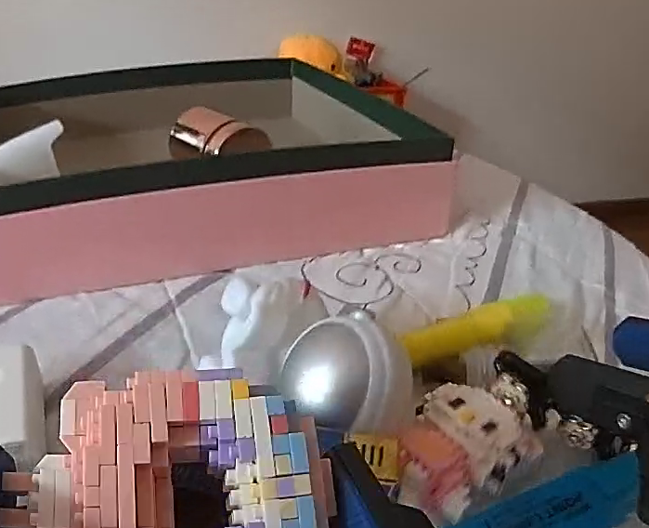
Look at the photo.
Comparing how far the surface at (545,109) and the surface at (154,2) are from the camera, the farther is the surface at (545,109).
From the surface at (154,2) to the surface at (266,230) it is 114.9 cm.
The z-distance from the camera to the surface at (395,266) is 29.8 cm.
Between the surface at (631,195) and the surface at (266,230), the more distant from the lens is the surface at (631,195).
